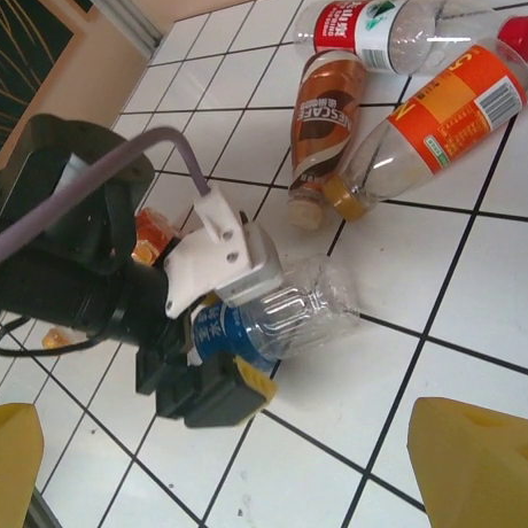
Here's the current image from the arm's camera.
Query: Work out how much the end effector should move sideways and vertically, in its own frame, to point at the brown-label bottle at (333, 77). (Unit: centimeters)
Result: 10.3 cm right; 3.6 cm up
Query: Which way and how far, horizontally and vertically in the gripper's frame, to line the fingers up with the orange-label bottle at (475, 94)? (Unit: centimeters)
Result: 17.6 cm right; 3.5 cm up
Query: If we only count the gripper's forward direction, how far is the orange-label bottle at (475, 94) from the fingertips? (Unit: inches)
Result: 10.2 in
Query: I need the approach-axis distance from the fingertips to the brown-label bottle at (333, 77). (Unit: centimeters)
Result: 36.4 cm
